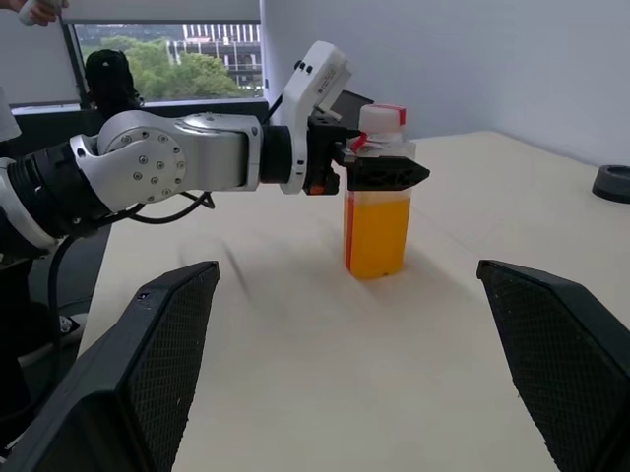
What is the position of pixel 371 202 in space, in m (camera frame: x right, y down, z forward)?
(0.056, -0.031, 0.353)

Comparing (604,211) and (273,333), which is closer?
(273,333)

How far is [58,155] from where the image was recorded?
26.6cm

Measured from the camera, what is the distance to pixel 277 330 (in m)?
0.324

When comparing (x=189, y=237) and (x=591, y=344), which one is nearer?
(x=591, y=344)

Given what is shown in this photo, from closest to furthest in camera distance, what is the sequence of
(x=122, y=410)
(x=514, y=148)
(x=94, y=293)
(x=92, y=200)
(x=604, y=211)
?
(x=122, y=410), (x=92, y=200), (x=94, y=293), (x=604, y=211), (x=514, y=148)

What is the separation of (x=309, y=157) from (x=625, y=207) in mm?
473

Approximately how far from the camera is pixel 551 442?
0.073 m

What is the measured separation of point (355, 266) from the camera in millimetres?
385

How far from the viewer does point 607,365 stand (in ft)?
0.200

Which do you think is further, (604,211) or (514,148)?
(514,148)

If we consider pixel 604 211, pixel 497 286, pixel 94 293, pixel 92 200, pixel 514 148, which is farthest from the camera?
pixel 514 148

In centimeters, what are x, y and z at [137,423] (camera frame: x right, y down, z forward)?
(-2.7, 2.9, 5.9)

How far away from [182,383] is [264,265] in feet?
1.095

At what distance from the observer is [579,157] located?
70.1 cm

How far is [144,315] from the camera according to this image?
2.74 inches

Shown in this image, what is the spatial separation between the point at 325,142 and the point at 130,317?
0.918ft

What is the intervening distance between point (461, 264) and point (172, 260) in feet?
1.011

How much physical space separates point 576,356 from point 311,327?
0.270 metres

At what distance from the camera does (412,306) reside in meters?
0.349

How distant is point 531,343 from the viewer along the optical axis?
0.081 m

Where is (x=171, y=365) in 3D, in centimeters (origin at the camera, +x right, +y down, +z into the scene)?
(-2.6, 2.4, 7.1)
